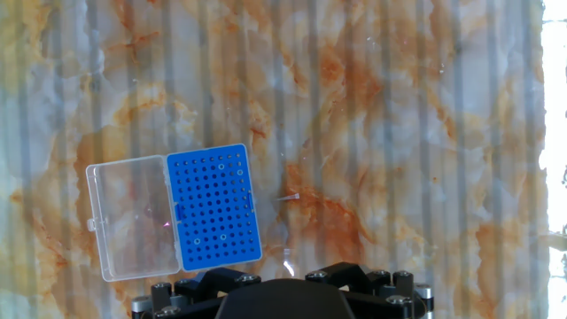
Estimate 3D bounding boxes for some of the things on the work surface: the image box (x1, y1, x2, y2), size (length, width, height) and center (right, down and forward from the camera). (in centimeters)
1. blue pipette tip box: [86, 144, 262, 282], [18.4, 13.1, 3.6], [-12.2, 6.0, 43.3] cm

